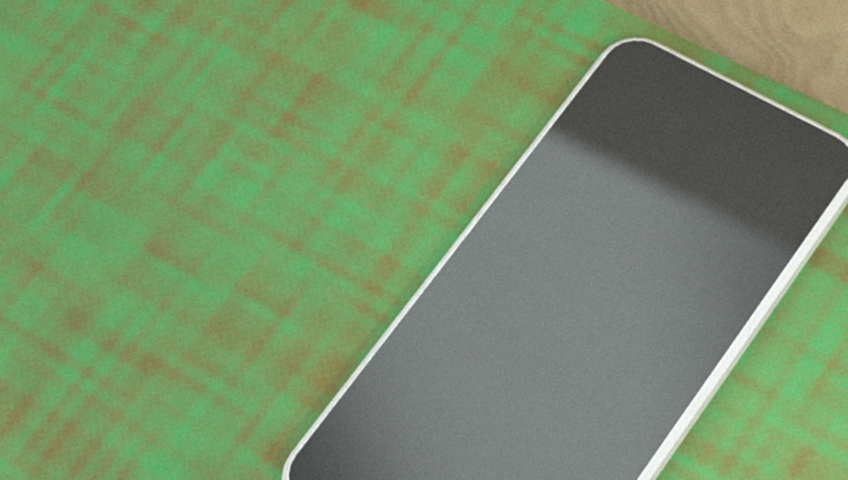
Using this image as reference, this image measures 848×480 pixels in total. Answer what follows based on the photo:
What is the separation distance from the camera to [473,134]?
20.16 inches

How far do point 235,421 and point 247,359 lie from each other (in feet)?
0.056

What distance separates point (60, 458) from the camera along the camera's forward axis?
48.2 centimetres

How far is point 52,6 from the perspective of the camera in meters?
0.551

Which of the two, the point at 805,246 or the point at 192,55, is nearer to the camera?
the point at 805,246

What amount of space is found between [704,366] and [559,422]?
3.8cm

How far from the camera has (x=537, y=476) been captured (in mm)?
454

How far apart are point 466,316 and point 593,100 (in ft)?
0.230

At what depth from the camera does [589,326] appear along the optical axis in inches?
18.56

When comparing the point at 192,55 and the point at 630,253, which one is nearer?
the point at 630,253

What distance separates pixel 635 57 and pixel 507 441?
114mm

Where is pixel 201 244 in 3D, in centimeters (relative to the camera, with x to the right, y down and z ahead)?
(-5.9, 0.1, 50.7)

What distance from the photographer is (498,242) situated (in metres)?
0.486

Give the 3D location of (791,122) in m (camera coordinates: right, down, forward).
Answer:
(0.095, -0.030, 0.492)

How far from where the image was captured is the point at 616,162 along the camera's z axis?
0.493m

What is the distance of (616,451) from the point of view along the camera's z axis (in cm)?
45.5

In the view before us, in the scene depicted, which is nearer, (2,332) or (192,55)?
(2,332)

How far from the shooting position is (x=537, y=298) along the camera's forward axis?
477 mm

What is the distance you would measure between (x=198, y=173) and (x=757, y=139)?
149 mm

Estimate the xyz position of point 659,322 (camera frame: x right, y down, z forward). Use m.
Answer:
(0.058, 0.020, 0.469)

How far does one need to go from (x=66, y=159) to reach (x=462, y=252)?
0.118 metres
